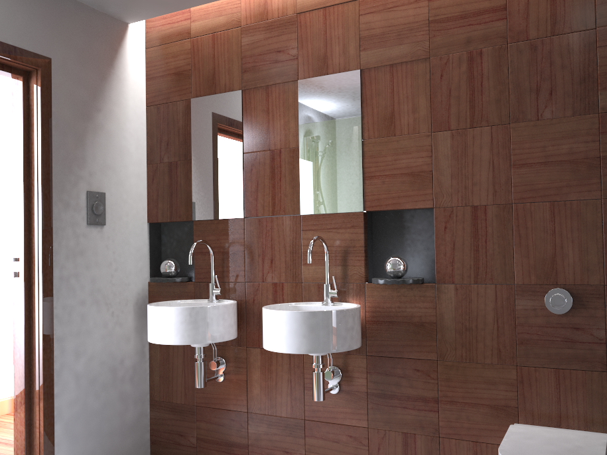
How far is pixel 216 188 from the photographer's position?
2.98 m

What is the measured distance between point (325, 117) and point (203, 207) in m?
0.80

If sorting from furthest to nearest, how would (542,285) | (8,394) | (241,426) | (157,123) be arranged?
(8,394), (157,123), (241,426), (542,285)

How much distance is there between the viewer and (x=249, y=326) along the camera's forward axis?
9.43ft

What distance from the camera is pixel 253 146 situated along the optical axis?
9.50 ft

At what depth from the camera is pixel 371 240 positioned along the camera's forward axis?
2.69m

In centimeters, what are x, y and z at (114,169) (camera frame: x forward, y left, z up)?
(301, 96, 29)

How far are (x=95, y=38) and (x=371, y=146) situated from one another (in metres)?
1.48

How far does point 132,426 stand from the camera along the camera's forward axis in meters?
3.04

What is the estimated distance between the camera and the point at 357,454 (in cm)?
259

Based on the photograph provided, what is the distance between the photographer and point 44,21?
8.76 ft

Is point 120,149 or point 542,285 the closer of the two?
point 542,285

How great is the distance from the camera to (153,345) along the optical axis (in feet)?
10.4

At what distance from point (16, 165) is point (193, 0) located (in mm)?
1134

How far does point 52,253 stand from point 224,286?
31.9 inches

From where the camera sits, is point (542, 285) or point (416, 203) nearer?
point (542, 285)

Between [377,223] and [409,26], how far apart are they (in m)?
0.87

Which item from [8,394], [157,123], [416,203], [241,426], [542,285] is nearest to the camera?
[542,285]

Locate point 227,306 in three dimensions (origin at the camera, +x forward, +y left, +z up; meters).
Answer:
(2.68, 0.34, -0.36)

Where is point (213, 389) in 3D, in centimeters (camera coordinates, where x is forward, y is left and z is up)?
(296, 46, -82)

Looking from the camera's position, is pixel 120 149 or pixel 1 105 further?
pixel 1 105

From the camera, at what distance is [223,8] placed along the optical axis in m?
3.00

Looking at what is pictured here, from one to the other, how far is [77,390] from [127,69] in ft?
5.38
